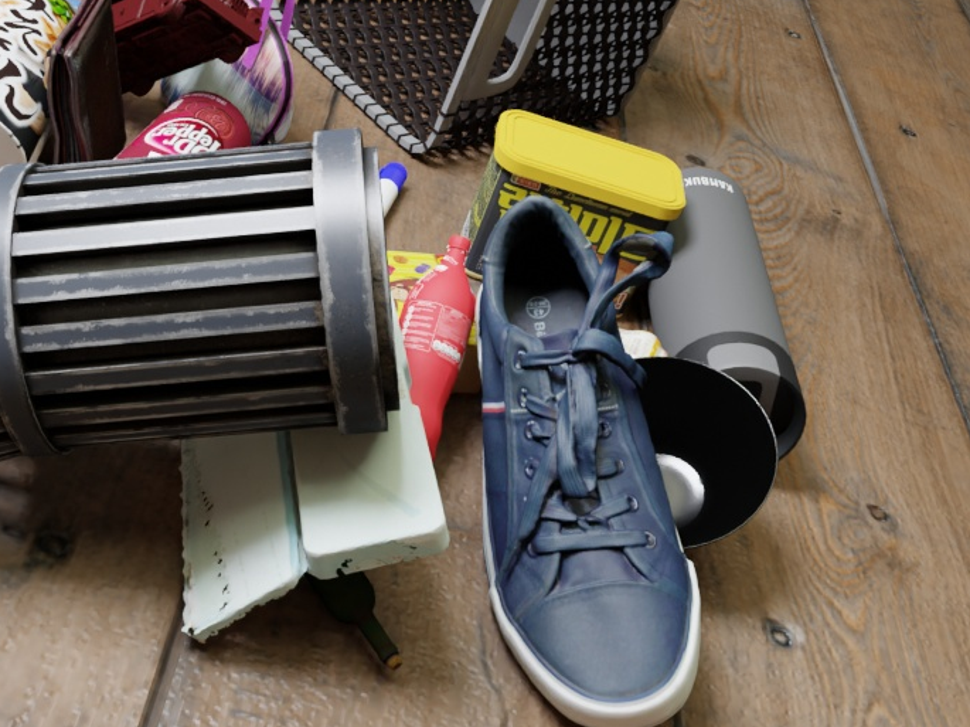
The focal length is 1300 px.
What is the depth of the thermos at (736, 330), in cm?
87.9
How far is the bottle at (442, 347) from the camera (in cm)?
73.5
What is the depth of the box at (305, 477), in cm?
65.2
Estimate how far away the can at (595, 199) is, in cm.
90.0
